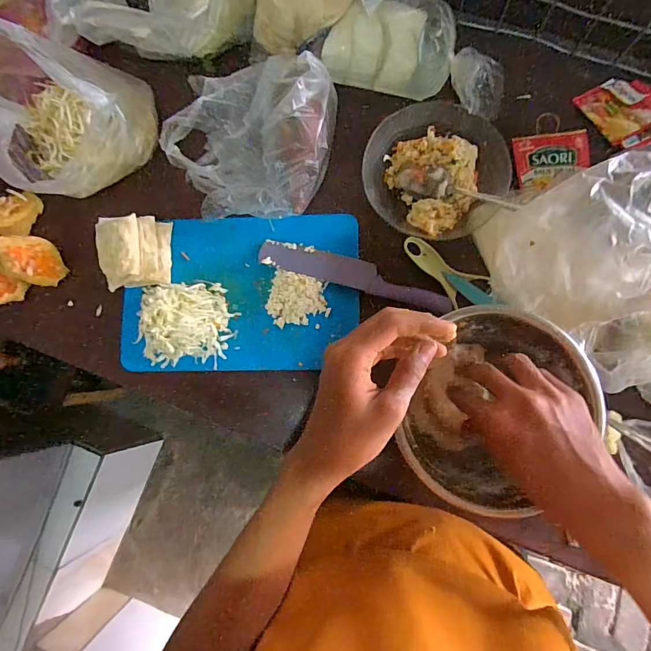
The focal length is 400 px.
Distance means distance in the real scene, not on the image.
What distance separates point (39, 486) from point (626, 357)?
4.086 ft

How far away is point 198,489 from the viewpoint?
1454 mm

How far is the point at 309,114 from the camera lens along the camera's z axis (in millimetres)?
440

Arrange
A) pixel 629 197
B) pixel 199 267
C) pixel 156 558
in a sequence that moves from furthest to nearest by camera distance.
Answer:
1. pixel 156 558
2. pixel 199 267
3. pixel 629 197

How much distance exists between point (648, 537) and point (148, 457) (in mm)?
1373

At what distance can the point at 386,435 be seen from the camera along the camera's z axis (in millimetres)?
291

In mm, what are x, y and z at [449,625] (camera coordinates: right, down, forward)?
(85, 206, 277)

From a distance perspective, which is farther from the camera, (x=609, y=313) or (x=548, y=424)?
(x=609, y=313)

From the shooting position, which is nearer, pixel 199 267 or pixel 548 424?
pixel 548 424

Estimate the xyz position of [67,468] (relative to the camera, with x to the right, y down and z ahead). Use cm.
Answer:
(-67.8, 37.5, 106.0)

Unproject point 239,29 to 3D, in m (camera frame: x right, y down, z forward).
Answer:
(-0.110, -0.378, 0.514)

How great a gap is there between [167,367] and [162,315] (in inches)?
2.61

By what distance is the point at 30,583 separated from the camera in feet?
3.313

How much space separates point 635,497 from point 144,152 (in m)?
0.604

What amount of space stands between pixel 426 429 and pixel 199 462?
4.078ft

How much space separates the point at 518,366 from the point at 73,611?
1446 mm

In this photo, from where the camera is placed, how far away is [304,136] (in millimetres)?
442

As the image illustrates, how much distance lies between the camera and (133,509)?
1.329 m

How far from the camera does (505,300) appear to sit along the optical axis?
42.0 centimetres

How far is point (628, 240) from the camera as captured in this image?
0.341 meters

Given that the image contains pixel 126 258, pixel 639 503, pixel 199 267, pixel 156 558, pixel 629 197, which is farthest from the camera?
pixel 156 558

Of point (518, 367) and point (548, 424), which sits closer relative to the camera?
point (548, 424)

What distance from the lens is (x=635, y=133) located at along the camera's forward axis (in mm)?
472
